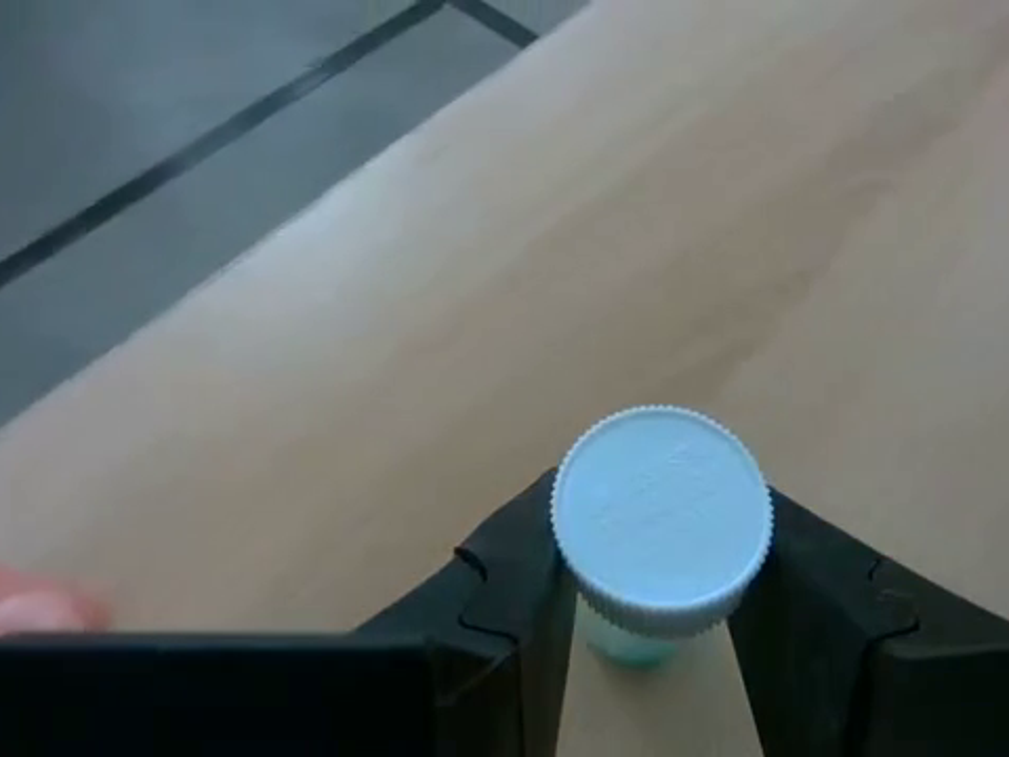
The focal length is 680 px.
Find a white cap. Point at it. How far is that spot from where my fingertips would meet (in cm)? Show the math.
Where the fingertips would meet: pixel (658, 502), depth: about 11.0 cm
White cap: pixel (663, 516), depth: about 8.0 cm
Ahead = object depth - fingertip depth = 8.0 - 11.0 = -3.0 cm
Right of the fingertips: about -0.2 cm
Down from the fingertips: about -0.3 cm
Total distance = sqrt(ahead^2 + right^2 + down^2) = sqrt((-3.0)^2 + (-0.2)^2 + (-0.3)^2) = 3.0 cm
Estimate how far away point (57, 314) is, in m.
1.301
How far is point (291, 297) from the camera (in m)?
0.274
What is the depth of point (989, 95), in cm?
40.5
